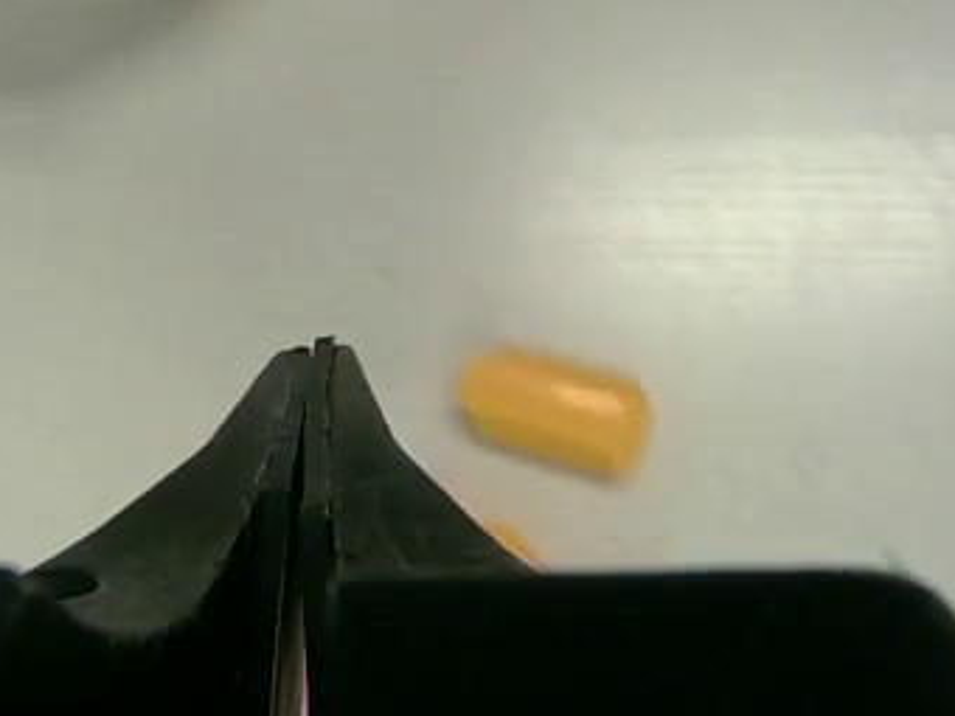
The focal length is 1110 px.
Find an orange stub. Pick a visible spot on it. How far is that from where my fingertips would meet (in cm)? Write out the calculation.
Where the fingertips would meet: at (315, 373), depth ≈ 14.9 cm
Orange stub: at (554, 414), depth ≈ 27.1 cm
Forward = object depth - fingertip depth = 27.1 - 14.9 = 12.2 cm
Right of the fingertips ≈ 5.4 cm
Down from the fingertips ≈ 2.6 cm
Straight-line distance = √(forward² + right² + down²) = √(12.2² + 5.4² + 2.6²) = 13.6 cm
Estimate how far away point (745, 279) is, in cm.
28.2
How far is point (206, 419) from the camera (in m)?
0.303
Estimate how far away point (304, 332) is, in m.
0.303
